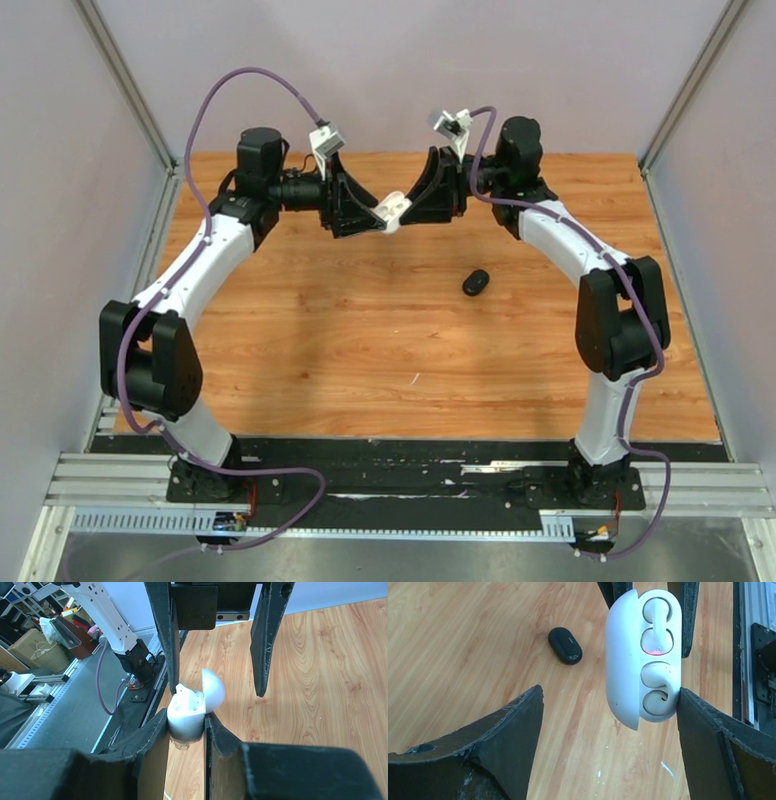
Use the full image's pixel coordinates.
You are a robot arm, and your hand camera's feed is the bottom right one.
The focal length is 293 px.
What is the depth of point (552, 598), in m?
0.512
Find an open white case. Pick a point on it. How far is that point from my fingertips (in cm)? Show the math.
Where the fingertips would meet: pixel (609, 693), depth ~ 14.9 cm
Open white case: pixel (623, 663), depth ~ 13.0 cm
Forward = object depth - fingertip depth = 13.0 - 14.9 = -1.9 cm
Right of the fingertips ~ 0.6 cm
Down from the fingertips ~ -1.6 cm
Straight-line distance = sqrt(forward**2 + right**2 + down**2) = sqrt((-1.9)**2 + 0.6**2 + (-1.6)**2) = 2.6 cm
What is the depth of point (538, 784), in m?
0.366
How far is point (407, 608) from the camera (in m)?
0.416
